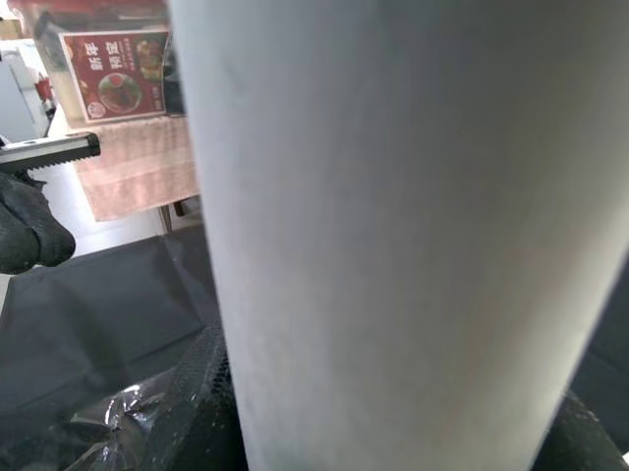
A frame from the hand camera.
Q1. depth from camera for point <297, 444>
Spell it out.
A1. six centimetres

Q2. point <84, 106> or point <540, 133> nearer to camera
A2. point <540, 133>

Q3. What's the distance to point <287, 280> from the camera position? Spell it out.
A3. five centimetres

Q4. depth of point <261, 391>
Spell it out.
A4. six centimetres

